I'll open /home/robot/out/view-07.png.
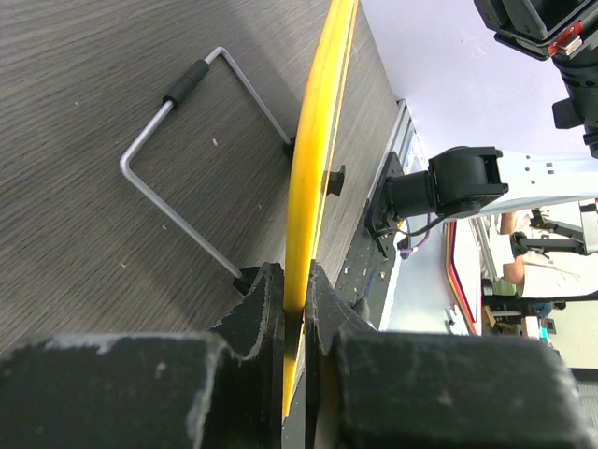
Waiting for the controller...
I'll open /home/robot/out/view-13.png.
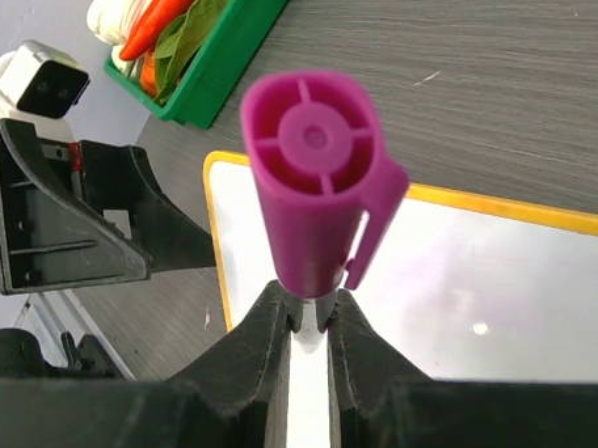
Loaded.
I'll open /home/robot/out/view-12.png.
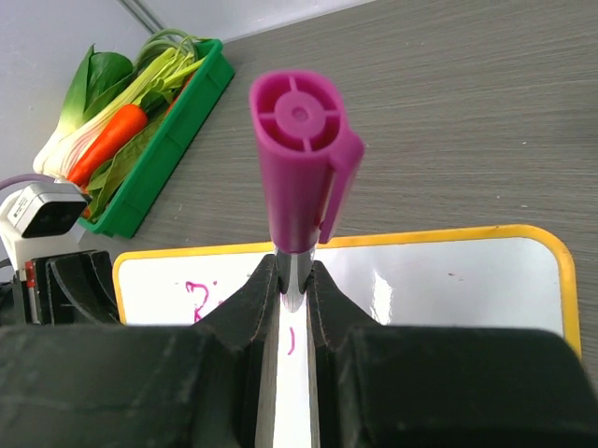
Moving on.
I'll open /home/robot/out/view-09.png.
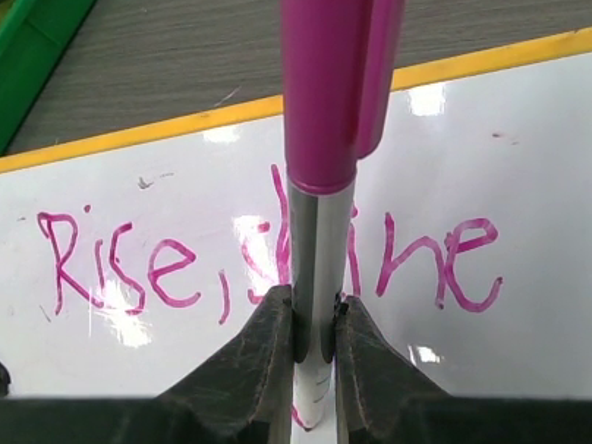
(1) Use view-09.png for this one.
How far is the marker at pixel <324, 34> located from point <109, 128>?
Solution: about 451 mm
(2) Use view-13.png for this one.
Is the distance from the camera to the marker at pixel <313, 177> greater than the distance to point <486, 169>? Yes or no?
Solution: no
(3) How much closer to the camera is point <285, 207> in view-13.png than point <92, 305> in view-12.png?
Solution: 227 mm
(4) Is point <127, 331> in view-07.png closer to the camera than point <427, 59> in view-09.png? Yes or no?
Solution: yes
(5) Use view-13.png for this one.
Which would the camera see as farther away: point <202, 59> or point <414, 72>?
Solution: point <202, 59>
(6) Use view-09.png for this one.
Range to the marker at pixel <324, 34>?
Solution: about 61 mm
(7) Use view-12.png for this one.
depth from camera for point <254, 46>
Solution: about 650 mm
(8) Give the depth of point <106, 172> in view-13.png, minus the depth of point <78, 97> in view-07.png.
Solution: 197 mm
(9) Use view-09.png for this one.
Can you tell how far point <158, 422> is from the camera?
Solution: about 36 mm
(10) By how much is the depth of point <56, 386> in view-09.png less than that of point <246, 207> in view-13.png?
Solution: 40 mm
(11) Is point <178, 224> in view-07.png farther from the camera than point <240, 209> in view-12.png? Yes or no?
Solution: no
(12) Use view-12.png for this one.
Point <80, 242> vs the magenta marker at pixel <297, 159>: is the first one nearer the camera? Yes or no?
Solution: no
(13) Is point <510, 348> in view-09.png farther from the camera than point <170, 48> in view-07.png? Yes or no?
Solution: no
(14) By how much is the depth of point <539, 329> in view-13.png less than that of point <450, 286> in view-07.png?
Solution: 637 mm
